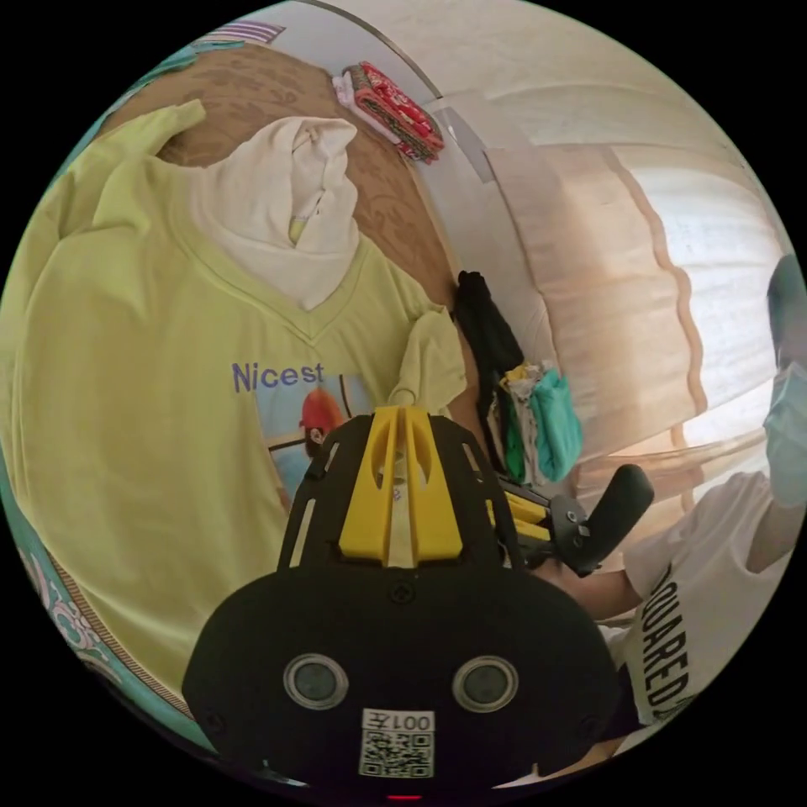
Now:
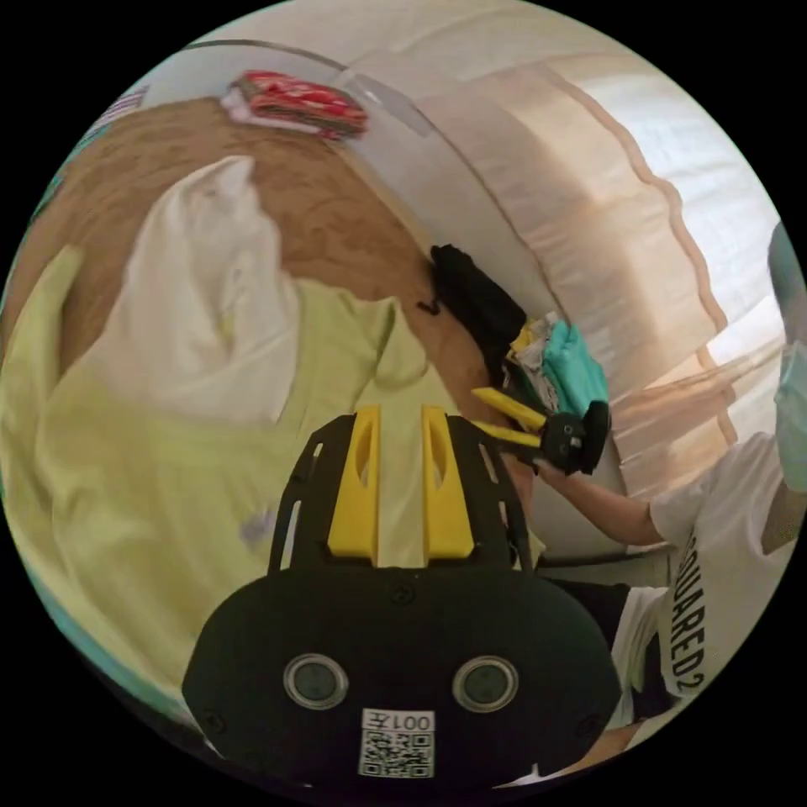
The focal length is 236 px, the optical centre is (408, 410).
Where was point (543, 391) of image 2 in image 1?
[525, 422]
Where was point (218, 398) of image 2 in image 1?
[270, 265]
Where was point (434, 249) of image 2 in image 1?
[462, 273]
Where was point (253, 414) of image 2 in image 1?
[291, 292]
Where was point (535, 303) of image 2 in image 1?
[535, 349]
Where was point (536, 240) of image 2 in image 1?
[550, 292]
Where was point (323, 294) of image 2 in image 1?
[375, 251]
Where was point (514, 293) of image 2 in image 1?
[519, 336]
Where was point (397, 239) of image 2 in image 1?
[435, 254]
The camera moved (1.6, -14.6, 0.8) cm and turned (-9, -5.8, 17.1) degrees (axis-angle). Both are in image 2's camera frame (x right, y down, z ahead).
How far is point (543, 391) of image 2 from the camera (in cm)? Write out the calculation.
Same point in image 1: (525, 422)
Lens distortion: too large to triangulate
Depth by eye ≈ 70.6 cm
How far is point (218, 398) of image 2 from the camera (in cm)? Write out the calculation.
Same point in image 1: (270, 265)
Lens distortion: too large to triangulate
Depth by eye ≈ 21.7 cm
